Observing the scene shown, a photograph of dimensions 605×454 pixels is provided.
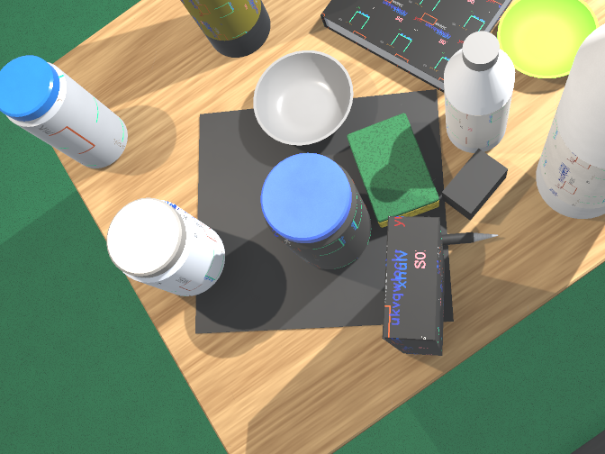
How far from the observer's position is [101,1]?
6.593 feet

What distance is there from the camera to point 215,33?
74.2cm

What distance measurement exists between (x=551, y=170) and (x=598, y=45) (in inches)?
6.95

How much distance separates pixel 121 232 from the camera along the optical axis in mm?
635

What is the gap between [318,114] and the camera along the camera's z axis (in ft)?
2.44

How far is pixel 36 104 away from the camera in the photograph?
2.133ft

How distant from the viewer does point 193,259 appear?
2.129ft

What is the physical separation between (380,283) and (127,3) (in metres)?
1.59

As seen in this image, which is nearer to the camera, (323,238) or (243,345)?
(323,238)

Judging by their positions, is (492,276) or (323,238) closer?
(323,238)

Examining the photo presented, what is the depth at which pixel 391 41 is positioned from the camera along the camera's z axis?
0.72 m

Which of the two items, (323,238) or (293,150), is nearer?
(323,238)

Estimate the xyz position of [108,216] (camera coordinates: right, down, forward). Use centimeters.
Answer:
(-22.2, -1.2, 77.9)

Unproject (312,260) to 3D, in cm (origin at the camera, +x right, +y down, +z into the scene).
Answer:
(1.0, 3.3, 65.8)

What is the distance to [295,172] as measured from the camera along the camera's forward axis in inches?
23.54

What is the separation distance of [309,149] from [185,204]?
0.498 feet

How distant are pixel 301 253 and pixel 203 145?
0.21 meters
